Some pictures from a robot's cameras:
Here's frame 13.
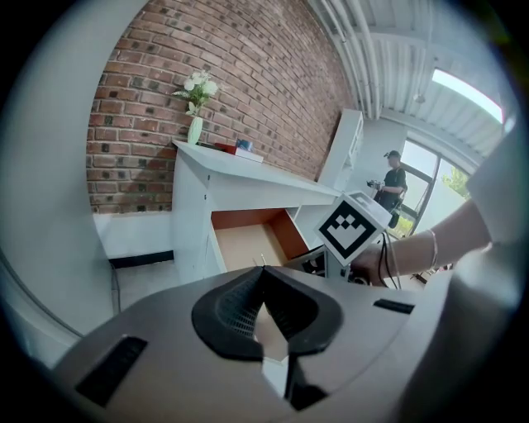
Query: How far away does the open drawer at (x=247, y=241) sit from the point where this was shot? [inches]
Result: 15.2 inches
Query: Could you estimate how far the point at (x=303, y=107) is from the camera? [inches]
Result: 34.9 inches
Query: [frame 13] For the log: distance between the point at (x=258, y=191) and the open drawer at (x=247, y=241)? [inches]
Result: 7.8 inches
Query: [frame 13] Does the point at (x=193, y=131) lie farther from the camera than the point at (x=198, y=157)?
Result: Yes
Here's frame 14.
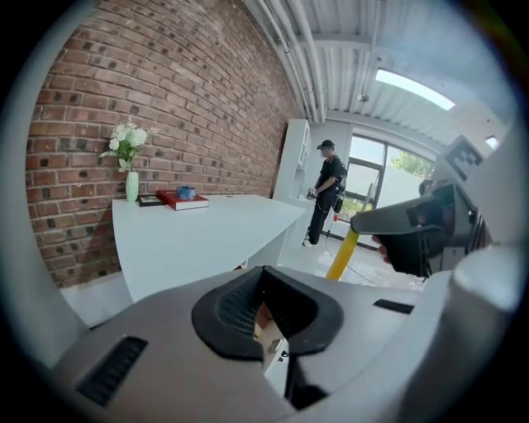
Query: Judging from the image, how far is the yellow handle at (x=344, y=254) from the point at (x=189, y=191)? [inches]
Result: 22.6 inches
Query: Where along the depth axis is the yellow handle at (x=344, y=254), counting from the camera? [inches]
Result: 5.6 inches
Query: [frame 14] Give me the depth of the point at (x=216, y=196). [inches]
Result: 34.1 inches
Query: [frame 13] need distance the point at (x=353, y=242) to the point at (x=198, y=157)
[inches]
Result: 8.4 inches
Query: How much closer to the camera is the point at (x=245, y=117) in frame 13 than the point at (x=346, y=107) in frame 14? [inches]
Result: 48.4 inches
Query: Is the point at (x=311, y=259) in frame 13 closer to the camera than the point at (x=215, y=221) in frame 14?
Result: Yes
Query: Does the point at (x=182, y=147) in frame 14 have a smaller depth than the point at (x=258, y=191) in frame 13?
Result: No
